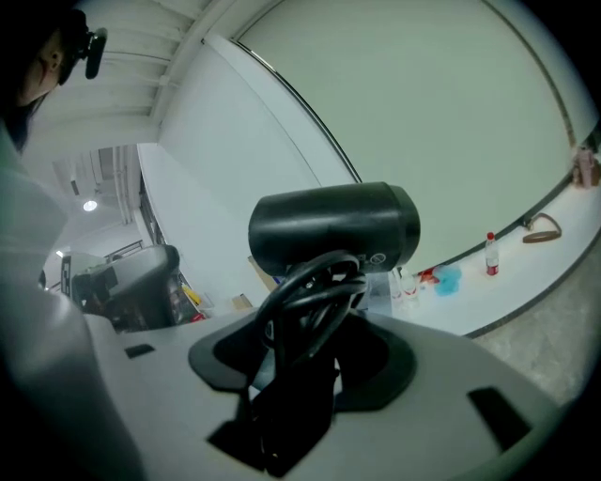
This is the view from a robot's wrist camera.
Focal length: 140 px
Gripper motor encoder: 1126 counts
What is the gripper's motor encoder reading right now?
1126 counts
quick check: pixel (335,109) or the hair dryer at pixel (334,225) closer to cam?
the hair dryer at pixel (334,225)
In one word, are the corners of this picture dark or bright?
Dark
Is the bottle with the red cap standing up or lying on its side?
It is standing upright.
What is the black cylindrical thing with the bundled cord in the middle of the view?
A hair dryer
